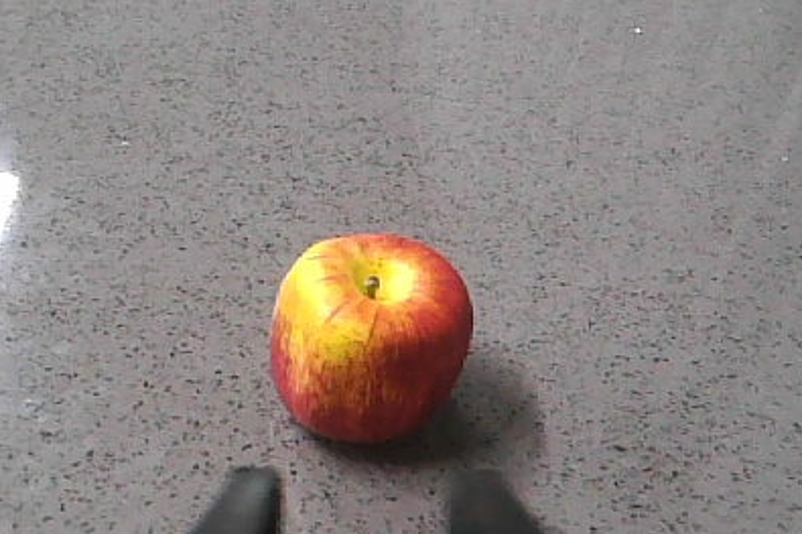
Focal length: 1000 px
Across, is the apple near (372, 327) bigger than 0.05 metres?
Yes.

